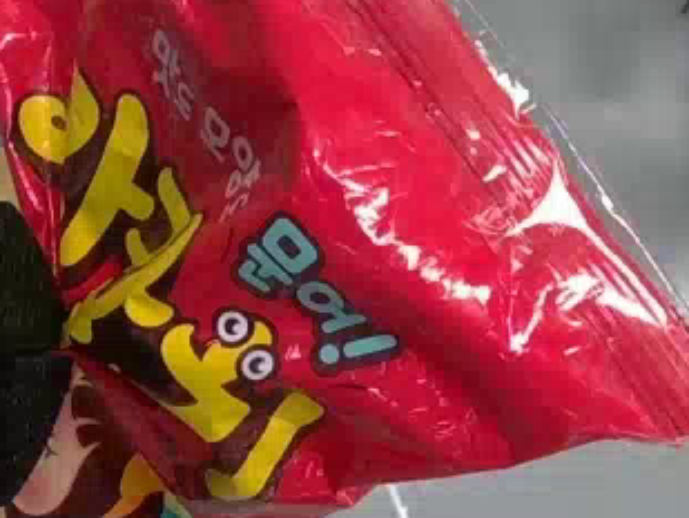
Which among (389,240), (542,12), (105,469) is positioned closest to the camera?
(389,240)

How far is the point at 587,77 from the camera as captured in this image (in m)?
3.252

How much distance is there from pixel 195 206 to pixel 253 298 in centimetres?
2.3

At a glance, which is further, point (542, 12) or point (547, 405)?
point (542, 12)

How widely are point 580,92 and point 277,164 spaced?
3.216 m

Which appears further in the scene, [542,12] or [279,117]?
[542,12]

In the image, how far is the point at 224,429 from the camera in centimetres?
16.2

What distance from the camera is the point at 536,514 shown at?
7.132ft

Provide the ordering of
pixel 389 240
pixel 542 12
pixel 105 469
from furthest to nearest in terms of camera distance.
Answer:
1. pixel 542 12
2. pixel 105 469
3. pixel 389 240

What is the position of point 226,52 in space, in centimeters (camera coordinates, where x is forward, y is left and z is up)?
(15.0, 2.0, 3.4)

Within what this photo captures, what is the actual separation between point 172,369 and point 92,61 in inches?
2.37

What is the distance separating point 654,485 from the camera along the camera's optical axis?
2493 mm

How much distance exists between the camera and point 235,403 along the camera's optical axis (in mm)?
160

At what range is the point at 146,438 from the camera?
173 mm

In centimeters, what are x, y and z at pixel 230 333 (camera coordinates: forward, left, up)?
(15.6, 2.0, -1.3)

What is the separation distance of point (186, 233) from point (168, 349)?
21 mm

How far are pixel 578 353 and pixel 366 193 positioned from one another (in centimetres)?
4.3

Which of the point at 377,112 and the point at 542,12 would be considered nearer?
the point at 377,112

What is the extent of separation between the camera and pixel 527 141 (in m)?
0.150

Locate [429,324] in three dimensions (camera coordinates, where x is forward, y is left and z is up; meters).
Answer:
(0.143, -0.014, -0.011)

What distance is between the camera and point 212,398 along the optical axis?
160mm

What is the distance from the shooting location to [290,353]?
15.4 centimetres
